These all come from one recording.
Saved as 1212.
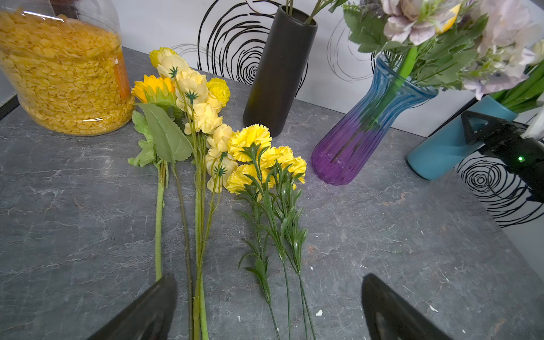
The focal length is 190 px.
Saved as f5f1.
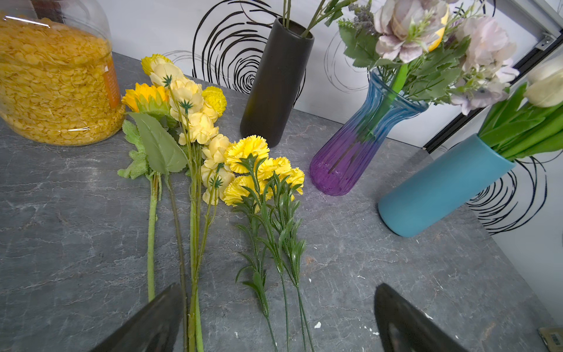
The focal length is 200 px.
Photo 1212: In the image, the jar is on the left.
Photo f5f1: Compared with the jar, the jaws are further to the right in the image.
